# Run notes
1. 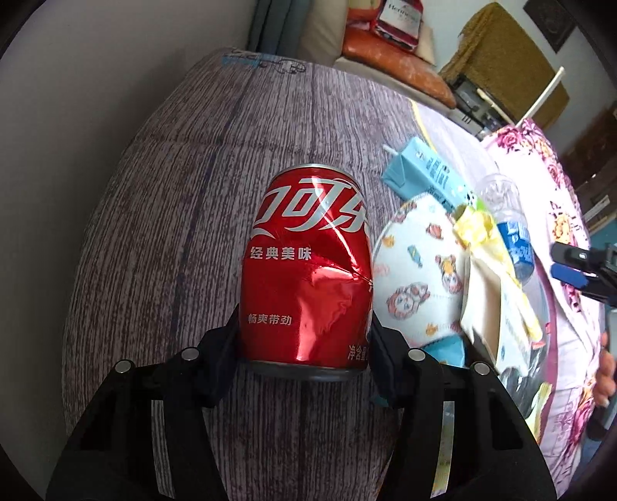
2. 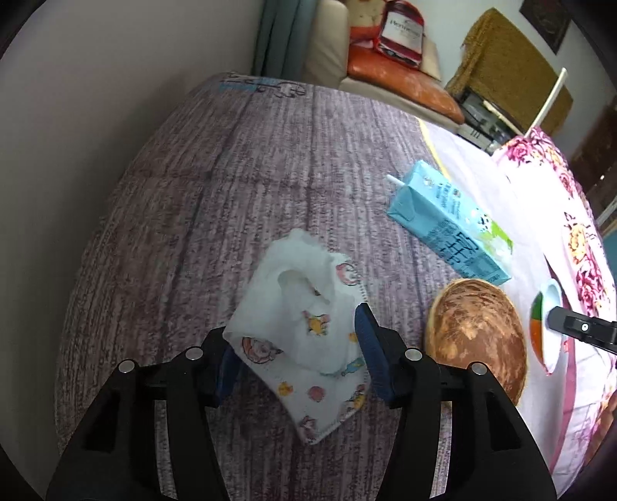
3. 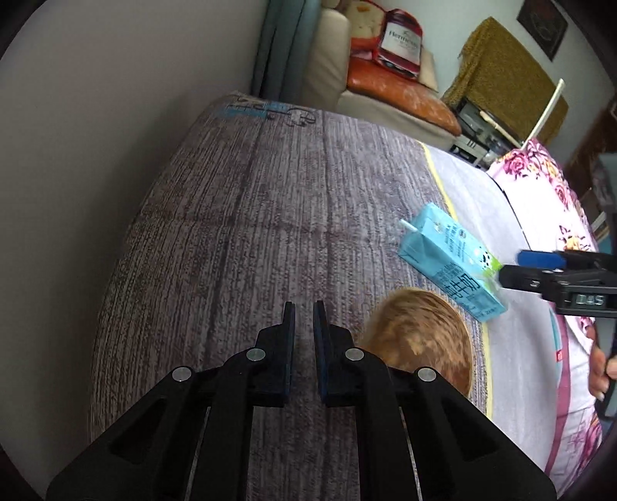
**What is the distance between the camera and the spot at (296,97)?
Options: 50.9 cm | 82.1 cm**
82.1 cm

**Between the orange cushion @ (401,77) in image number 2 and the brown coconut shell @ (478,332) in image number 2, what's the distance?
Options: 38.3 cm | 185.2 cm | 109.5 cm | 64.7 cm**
109.5 cm

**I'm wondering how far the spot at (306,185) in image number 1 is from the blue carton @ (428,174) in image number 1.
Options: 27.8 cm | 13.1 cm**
13.1 cm

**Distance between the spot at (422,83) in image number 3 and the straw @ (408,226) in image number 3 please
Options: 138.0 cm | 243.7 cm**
138.0 cm

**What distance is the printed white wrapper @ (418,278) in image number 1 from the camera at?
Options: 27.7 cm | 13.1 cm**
13.1 cm

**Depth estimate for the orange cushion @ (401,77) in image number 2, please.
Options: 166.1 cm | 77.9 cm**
77.9 cm

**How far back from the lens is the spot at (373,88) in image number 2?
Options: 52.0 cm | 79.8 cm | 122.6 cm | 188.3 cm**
79.8 cm

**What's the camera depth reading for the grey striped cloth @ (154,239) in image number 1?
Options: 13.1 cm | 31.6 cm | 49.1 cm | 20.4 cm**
13.1 cm

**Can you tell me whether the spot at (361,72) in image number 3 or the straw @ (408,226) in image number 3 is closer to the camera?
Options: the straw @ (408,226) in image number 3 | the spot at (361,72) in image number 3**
the straw @ (408,226) in image number 3

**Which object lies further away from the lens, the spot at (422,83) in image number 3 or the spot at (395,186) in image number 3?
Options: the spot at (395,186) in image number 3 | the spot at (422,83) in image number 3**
the spot at (422,83) in image number 3

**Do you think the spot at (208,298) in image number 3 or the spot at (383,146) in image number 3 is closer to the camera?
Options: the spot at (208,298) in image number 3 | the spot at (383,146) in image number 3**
the spot at (208,298) in image number 3

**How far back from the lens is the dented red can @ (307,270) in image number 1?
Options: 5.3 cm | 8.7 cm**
8.7 cm

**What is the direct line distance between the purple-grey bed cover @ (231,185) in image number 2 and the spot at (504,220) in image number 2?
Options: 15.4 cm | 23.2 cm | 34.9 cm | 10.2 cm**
34.9 cm

